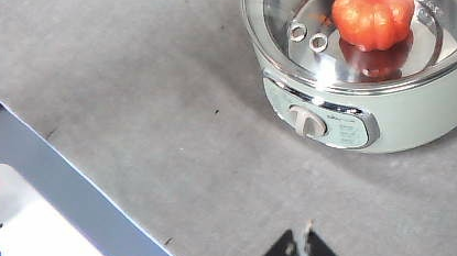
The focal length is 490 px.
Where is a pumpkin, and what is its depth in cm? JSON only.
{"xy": [372, 15], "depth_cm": 46.6}
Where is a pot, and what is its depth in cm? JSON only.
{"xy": [392, 99], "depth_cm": 40.5}
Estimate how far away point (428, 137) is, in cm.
47.8
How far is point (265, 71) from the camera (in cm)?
45.0
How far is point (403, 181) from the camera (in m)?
0.503
